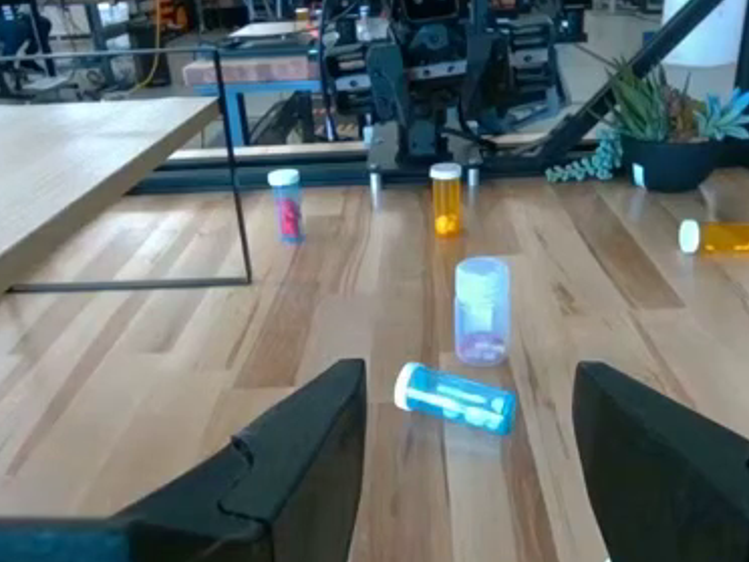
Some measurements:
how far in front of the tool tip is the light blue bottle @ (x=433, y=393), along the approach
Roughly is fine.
Roughly 22 centimeters ahead of the tips.
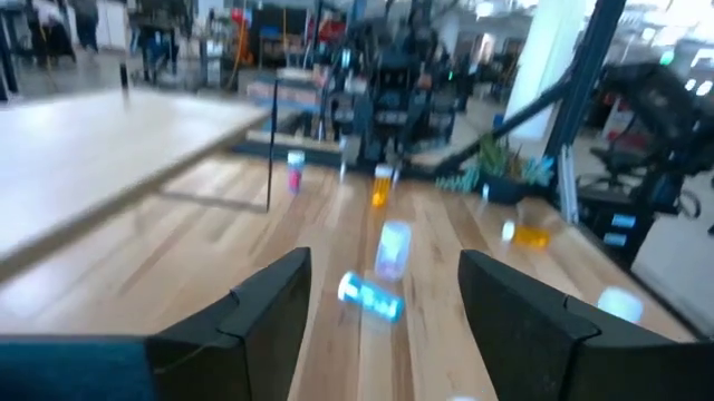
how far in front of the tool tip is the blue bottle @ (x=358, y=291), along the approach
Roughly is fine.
Roughly 21 centimeters ahead of the tips.
